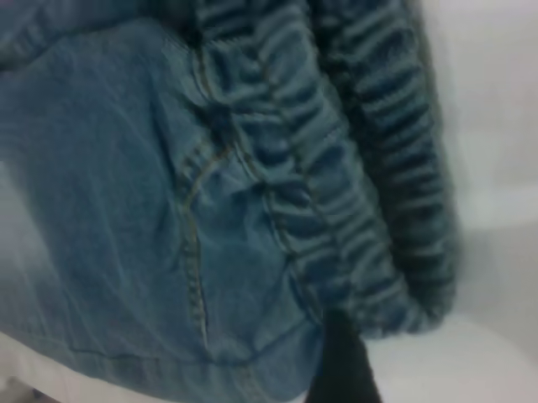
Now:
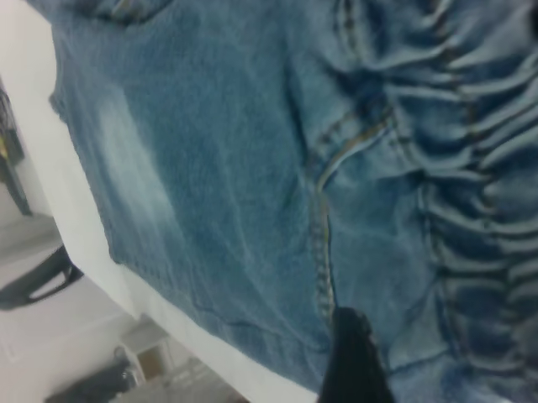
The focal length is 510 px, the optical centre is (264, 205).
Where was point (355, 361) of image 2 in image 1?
on the gripper
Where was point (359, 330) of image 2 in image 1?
on the gripper
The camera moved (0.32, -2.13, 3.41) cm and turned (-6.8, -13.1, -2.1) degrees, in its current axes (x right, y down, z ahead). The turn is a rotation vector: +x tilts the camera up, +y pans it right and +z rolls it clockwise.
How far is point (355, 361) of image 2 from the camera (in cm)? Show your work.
Match in image 1: it moves with the camera, so can't triangulate
Estimated depth ≈ 9.7 cm
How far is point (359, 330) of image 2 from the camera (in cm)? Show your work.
Match in image 1: it moves with the camera, so can't triangulate
Estimated depth ≈ 11.2 cm
